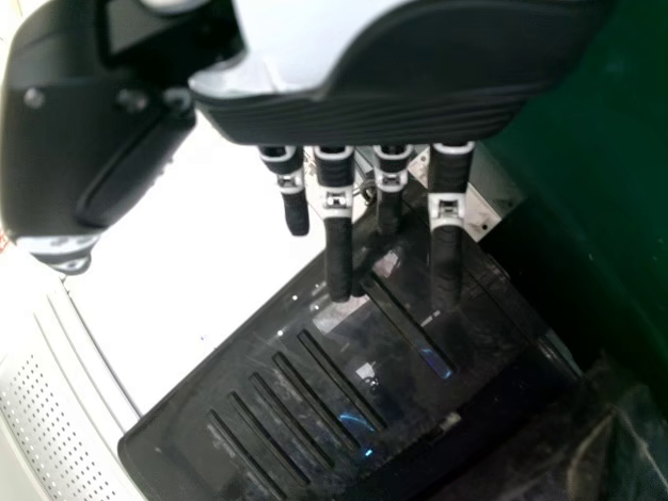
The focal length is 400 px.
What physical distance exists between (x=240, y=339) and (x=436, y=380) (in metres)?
0.077

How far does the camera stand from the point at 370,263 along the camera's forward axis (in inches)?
5.81

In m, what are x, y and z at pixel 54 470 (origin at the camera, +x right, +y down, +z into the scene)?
(-0.349, 0.271, 0.377)

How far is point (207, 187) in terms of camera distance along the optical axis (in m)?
0.374

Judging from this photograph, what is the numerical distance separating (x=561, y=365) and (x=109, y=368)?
0.422m

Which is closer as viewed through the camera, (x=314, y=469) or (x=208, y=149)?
(x=314, y=469)

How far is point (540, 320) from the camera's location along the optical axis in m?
0.131

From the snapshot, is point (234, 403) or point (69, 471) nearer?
point (234, 403)

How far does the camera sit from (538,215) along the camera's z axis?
16.8 centimetres

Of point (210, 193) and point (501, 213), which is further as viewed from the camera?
point (210, 193)

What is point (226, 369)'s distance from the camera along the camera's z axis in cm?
15.3

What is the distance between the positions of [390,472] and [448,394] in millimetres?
37

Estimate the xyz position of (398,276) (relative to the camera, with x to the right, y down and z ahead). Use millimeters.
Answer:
(24, 10, 145)

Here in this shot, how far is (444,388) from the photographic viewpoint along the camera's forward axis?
134mm

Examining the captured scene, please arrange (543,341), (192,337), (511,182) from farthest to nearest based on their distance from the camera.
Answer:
(192,337) → (511,182) → (543,341)

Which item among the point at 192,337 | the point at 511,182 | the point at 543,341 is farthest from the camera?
the point at 192,337

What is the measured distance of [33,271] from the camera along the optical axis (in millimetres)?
392

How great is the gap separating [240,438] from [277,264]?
0.217m

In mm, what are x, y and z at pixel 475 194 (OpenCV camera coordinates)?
(67, -27, 180)

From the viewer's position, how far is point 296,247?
0.352m

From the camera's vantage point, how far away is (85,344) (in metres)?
0.384

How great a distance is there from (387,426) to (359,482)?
25mm

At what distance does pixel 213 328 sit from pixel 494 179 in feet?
0.940
